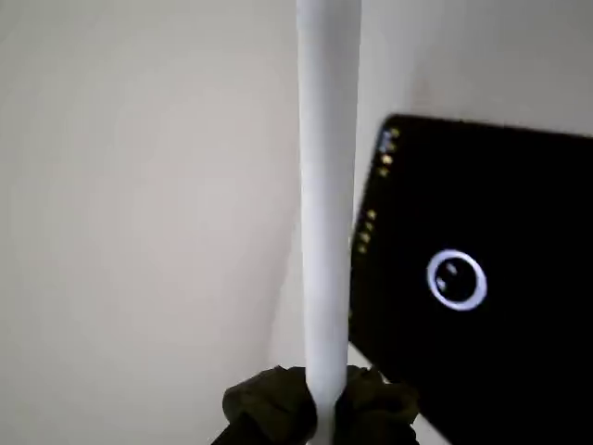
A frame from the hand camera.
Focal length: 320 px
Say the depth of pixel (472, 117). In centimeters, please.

In this image, the depth of pixel (472, 117) is roughly 20.9 cm.

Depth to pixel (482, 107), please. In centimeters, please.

Pixel (482, 107) has a depth from the camera of 20.3 cm.

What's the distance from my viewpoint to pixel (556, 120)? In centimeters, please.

From the look of it, pixel (556, 120) is 17.1 cm from the camera.

